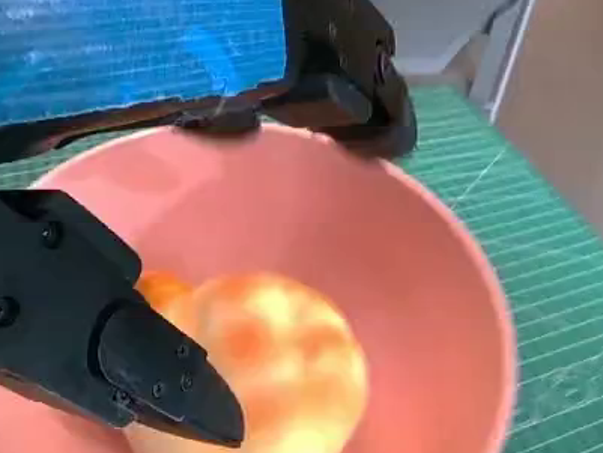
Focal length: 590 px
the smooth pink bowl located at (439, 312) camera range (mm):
260
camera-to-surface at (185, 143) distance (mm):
275
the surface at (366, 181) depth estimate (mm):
280
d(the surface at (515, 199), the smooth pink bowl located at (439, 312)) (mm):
186
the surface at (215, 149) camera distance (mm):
282
